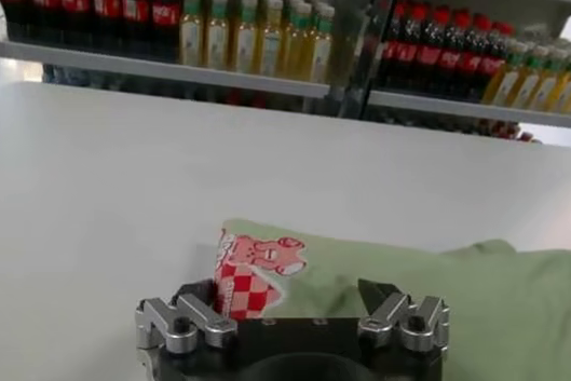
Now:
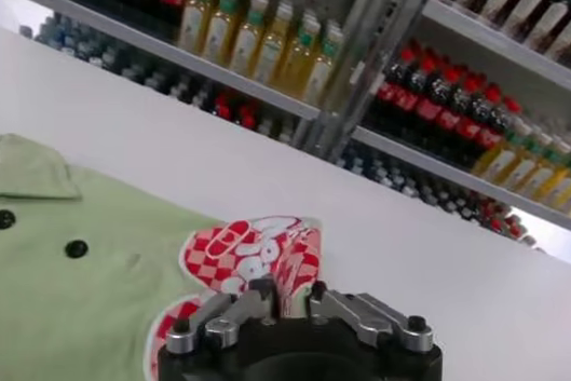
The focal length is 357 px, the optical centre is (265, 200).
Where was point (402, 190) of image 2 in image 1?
hidden
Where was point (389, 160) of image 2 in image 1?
[400, 114]
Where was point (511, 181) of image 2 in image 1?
[519, 100]
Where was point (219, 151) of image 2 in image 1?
[299, 139]
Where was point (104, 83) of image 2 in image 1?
[171, 109]
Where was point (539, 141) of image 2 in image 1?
[537, 55]
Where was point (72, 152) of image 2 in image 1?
[197, 172]
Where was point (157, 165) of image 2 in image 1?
[264, 164]
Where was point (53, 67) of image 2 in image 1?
[124, 107]
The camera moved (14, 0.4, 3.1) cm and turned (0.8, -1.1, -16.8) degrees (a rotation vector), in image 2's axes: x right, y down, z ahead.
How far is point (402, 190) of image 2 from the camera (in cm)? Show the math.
Same point in image 1: hidden, so can't triangulate
Depth by eye ≈ 120.6 cm
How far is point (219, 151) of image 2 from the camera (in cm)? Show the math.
Same point in image 1: (299, 139)
Lens distortion: small
Without the rotation = (299, 139) rotated by (-0.8, 1.1, 16.8) degrees = (321, 157)
Shift in x = 321 - 219 = 102 px
Pixels from centre = 321 - 265 = 56 px
Depth = (focal length × move right - pixels from centre × move ahead) / shift = (357 × 14 - 56 × 3.1) / 102 = (4998 - 173.6) / 102 = 4824.4 / 102 = 47.3 cm
